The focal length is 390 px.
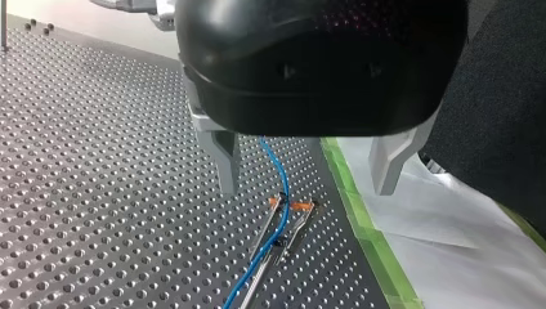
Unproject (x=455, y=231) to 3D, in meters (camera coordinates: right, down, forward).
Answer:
(0.300, 0.109, 0.664)

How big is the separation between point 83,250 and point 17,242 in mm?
55

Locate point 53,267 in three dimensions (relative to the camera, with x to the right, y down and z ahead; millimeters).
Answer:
(-198, 89, 348)

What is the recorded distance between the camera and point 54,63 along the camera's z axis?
0.642 m

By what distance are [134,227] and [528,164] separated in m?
0.749

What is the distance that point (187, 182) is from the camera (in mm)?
514

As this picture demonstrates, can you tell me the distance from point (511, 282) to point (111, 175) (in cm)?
59.0

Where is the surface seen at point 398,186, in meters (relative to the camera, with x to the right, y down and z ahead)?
(0.231, 0.037, 0.748)

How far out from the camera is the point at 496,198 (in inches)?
33.08

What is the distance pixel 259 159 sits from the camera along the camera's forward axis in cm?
62.3

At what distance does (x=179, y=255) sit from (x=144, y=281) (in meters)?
0.049

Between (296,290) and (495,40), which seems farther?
(495,40)

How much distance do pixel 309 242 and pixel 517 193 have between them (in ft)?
1.810

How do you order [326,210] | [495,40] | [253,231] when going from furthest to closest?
[495,40], [326,210], [253,231]

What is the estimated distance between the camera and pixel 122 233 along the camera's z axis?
405 millimetres

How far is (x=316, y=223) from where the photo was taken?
53.5 centimetres

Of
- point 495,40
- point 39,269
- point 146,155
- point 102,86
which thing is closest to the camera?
point 39,269

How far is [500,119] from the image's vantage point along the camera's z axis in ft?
2.633

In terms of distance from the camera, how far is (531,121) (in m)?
0.761

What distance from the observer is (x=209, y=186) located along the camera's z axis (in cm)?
52.0

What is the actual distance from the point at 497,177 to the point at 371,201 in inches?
14.26

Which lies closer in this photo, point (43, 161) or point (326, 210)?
point (43, 161)

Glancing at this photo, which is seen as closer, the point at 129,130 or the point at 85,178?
the point at 85,178
